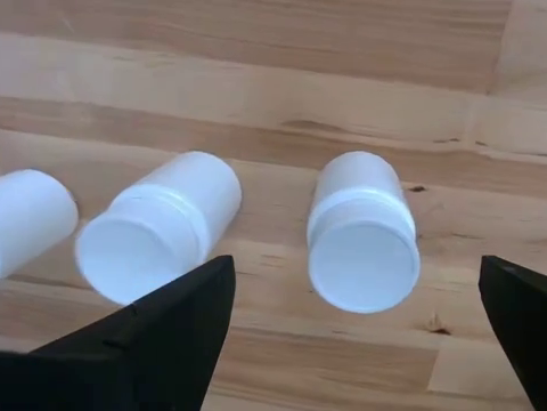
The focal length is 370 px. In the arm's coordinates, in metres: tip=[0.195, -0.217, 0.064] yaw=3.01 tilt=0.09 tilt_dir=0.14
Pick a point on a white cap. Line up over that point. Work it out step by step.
White cap: pixel (153, 235)
Where the gripper would land: (363, 258)
Offset right in the image ≈ -0.065 m
Offset up in the image ≈ 0.005 m
Image right, in the arm's axes = (cos(yaw), sin(yaw)) = (cos(3.01), sin(3.01)) = (-0.991, 0.131)
Image up, in the arm's axes = (-sin(yaw), cos(yaw)) = (-0.131, -0.991)
Move = offset right * image right + offset up * image up = -0.065 * (-0.991, 0.131) + 0.005 * (-0.131, -0.991) = (0.064, -0.013) m
New position = tip + move = (0.195, -0.217) + (0.064, -0.013) = (0.259, -0.230) m
Distance to move = sqrt(0.064^2 + (-0.013)^2) = 0.065 m
Already lined up (within 0.02 m)? 0.065 >= 0.02, so no
